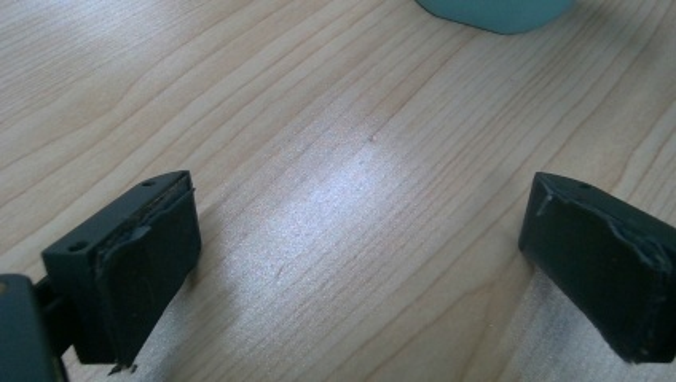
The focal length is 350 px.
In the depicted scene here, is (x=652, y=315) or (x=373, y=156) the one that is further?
(x=373, y=156)

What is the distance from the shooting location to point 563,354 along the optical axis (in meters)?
0.088

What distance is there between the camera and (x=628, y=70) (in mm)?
126

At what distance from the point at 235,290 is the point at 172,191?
3.2cm

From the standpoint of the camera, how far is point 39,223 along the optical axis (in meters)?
0.099

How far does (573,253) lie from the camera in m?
0.072

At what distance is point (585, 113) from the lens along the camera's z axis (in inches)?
4.66

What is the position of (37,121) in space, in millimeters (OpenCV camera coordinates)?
(-98, -23, 112)

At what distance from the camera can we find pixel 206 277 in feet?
0.308

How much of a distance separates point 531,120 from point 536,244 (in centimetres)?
5.3

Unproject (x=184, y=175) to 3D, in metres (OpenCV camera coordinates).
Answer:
(-0.036, -0.003, 0.082)

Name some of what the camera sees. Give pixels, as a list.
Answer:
- teal mug (493,13)

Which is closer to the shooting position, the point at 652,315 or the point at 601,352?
the point at 652,315

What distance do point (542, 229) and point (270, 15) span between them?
120 millimetres

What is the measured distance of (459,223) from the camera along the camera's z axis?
102mm

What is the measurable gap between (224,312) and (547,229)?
0.082m

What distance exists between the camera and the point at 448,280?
95mm

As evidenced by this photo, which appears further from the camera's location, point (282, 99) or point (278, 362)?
point (282, 99)
